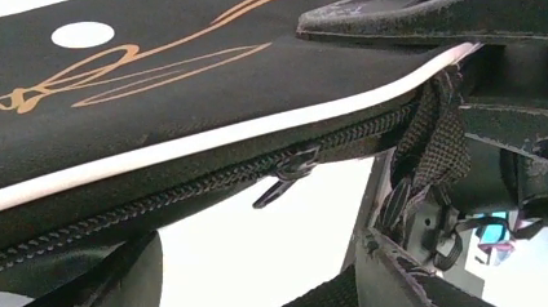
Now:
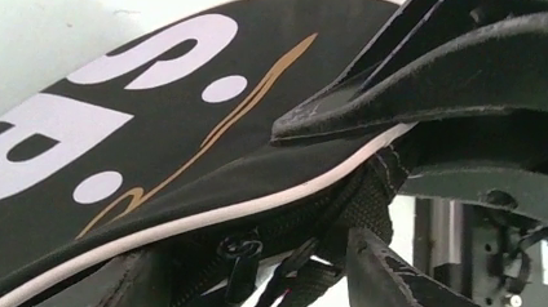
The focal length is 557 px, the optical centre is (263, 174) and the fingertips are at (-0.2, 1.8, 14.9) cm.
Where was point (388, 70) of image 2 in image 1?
out of view
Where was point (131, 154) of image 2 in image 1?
[126, 12]
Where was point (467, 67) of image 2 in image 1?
out of view
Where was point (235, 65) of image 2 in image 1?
out of view
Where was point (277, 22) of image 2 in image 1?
out of view
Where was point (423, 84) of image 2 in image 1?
out of view
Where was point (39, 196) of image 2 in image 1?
[8, 30]
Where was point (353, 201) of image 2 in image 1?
[413, 121]
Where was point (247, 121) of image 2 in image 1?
[267, 10]
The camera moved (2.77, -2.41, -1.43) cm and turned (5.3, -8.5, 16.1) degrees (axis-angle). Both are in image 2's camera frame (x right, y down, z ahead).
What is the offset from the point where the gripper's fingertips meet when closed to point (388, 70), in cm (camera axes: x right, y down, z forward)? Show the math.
In image 1: out of view, so can't triangulate
Estimated depth ≈ 17.5 cm
Right of the camera = (x − centre x) × depth / focal length = (388 − 263) × 17.5 / 557 = 3.9 cm
Down from the camera = (y − centre y) × depth / focal length = (70 − 174) × 17.5 / 557 = -3.3 cm
Offset = (right, down, depth) − fingertips = (3.9, -3.3, 17.5) − (-0.2, 1.8, 14.9) = (4.1, -5.1, 2.6) cm
If I closed now, would that point be between the fingertips? no
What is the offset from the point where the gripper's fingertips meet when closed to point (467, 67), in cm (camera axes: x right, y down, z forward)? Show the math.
In image 1: out of view, so can't triangulate
Estimated depth ≈ 13.3 cm
Right of the camera = (x − centre x) × depth / focal length = (467 − 263) × 13.3 / 557 = 4.9 cm
Down from the camera = (y − centre y) × depth / focal length = (67 − 174) × 13.3 / 557 = -2.6 cm
Offset = (right, down, depth) − fingertips = (4.9, -2.6, 13.3) − (-0.2, 1.8, 14.9) = (5.1, -4.4, -1.6) cm
If I closed now, would that point be between the fingertips? no
